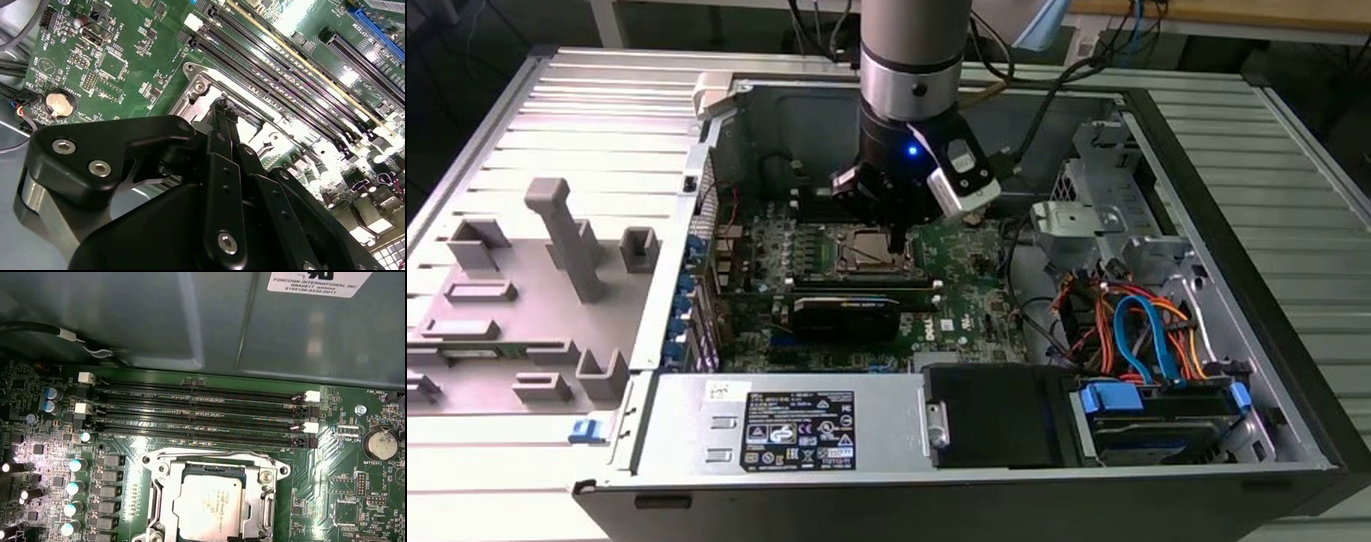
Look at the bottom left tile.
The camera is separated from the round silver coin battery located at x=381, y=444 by 19 centimeters.
